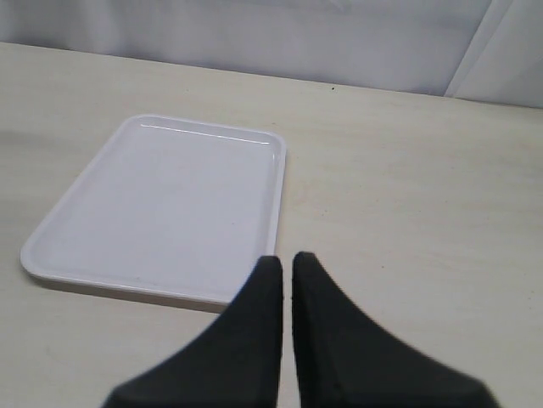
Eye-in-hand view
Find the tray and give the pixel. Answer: (162,205)
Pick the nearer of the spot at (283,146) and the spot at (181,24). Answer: the spot at (283,146)
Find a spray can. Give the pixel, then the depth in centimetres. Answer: I can't tell, because I don't see any spray can.
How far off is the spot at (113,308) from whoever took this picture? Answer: 31.2cm
